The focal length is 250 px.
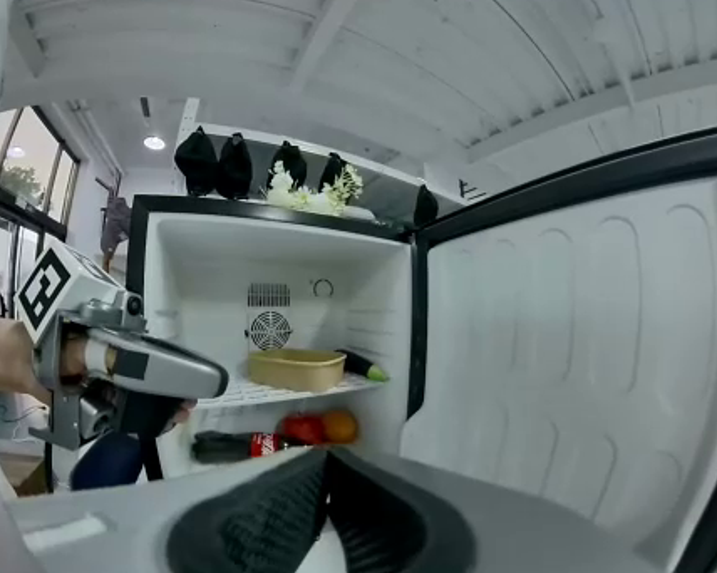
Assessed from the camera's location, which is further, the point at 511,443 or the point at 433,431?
the point at 433,431

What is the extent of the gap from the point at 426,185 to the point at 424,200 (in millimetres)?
155

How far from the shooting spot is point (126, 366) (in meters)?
0.12

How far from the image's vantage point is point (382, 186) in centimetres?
145.8

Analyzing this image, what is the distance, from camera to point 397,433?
401 millimetres

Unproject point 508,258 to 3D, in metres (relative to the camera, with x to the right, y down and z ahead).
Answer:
(0.164, -0.033, 0.263)

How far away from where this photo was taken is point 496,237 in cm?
27.6

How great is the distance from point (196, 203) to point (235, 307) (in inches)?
9.91

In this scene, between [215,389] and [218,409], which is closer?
[215,389]

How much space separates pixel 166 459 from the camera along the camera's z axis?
8.30 inches

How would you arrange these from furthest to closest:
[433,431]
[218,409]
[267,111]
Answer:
1. [267,111]
2. [218,409]
3. [433,431]

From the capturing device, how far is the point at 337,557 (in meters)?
0.24

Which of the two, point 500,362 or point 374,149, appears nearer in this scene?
point 500,362

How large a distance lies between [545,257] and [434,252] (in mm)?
155

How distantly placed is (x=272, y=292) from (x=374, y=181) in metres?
1.11

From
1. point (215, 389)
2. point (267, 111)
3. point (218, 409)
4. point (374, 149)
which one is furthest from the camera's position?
point (374, 149)

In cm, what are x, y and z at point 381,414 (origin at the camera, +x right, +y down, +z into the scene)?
(4.7, 24.0, 44.0)

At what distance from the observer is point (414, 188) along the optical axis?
1.47 metres

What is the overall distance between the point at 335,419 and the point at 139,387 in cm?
44.0

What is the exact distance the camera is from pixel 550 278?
22.0 centimetres

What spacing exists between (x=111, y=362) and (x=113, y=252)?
1083mm

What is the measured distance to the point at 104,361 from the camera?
0.384ft

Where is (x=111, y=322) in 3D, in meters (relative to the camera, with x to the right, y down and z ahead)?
(-0.204, 0.024, 0.152)
